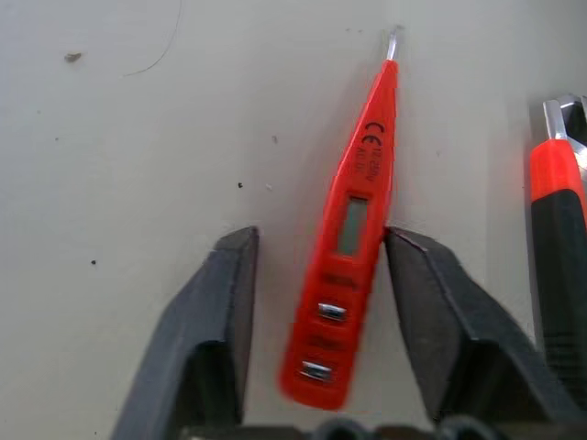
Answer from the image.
Okay, the surface at (531, 350) versus the surface at (238, 139): which one's closer to the camera? Reply in plain English.

Between the surface at (531, 350) and the surface at (238, 139), the one more in the foreground is the surface at (531, 350).

Okay, the slim orange tester screwdriver at (349, 229) versus the surface at (185, 297): which one's closer to the camera? Reply in plain English.

Between the slim orange tester screwdriver at (349, 229) and the surface at (185, 297), the one more in the foreground is the surface at (185, 297).

Okay, the surface at (350, 288) versus the surface at (265, 35): which one's closer to the camera? Reply in plain English.

Between the surface at (350, 288) and the surface at (265, 35), the one more in the foreground is the surface at (350, 288).

the camera and the surface at (182, 44) more than 30 centimeters apart?

no

Work out how far the surface at (293, 232) is from the camera's viewpoint. Use centimeters. Reply in plain English.

The surface at (293, 232) sits 10.3 centimeters from the camera.

Based on this photo, what's the distance between the surface at (265, 35) and the surface at (182, 44)? Use centimeters. Reply in plain English.

From the surface at (265, 35) to the surface at (182, 44) it is 2.7 centimeters.

